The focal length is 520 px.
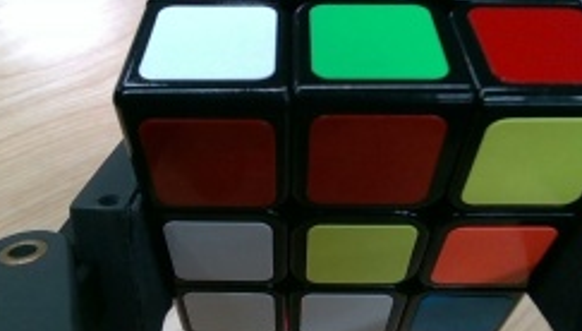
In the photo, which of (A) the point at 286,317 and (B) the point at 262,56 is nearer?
(B) the point at 262,56

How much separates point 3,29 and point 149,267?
20.5 centimetres

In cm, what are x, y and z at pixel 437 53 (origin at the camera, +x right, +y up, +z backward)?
(1.8, 1.4, -6.4)

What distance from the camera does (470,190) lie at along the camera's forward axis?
71 mm

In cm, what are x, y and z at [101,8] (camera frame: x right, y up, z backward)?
(-9.1, 7.6, -24.6)

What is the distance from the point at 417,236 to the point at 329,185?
0.058 ft

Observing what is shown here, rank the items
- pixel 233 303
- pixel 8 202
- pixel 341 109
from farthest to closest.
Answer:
pixel 8 202 > pixel 233 303 > pixel 341 109

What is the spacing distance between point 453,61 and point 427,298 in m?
0.044

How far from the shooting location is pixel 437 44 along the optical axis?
0.066 metres

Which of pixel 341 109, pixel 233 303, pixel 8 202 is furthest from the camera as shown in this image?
pixel 8 202

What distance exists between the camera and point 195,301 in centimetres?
9.4

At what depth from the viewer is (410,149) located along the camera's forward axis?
6.6cm

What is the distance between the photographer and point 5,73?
0.718ft

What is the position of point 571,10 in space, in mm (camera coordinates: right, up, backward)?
(39, 21, -71)

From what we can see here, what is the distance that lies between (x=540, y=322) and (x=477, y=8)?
0.137 meters

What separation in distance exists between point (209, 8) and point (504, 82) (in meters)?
0.040

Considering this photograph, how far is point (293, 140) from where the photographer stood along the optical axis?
0.065 m

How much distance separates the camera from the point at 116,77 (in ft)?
0.726

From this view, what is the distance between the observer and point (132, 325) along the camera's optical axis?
7.6 centimetres

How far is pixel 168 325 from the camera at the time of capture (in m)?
0.164

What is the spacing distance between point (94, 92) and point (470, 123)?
0.187 metres
